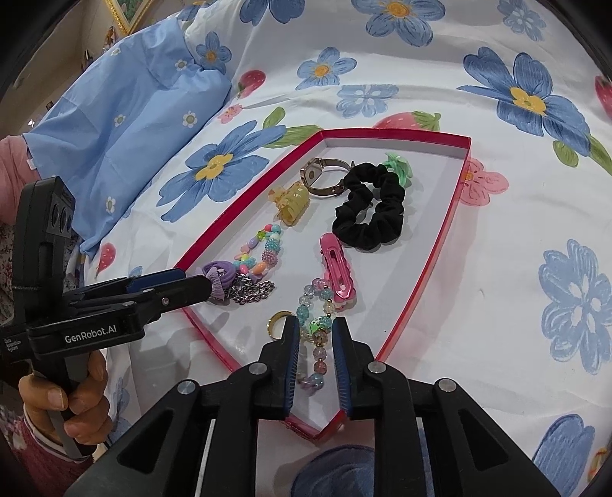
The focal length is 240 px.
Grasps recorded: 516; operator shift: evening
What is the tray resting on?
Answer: It is resting on a white sheet with a floral print.
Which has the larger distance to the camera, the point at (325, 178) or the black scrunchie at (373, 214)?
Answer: The point at (325, 178).
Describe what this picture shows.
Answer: A hand-held gripper is positioned over a shallow tray holding hair accessories and beaded jewellery.
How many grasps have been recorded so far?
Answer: 516 grasps
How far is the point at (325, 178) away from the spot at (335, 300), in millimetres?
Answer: Roughly 161 millimeters.
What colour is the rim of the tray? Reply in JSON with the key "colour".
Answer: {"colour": "red"}
